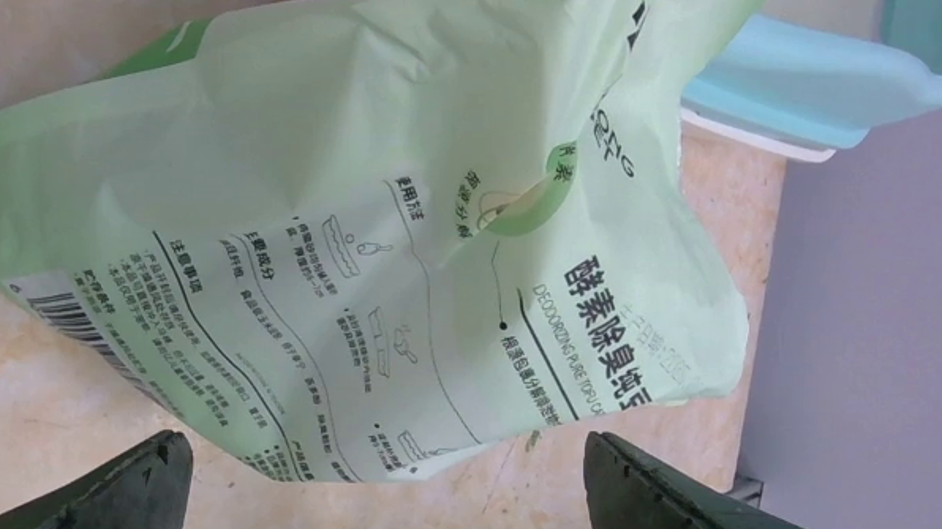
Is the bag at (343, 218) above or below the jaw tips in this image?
Above

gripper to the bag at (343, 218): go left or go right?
Left

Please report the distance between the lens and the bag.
20.4 cm

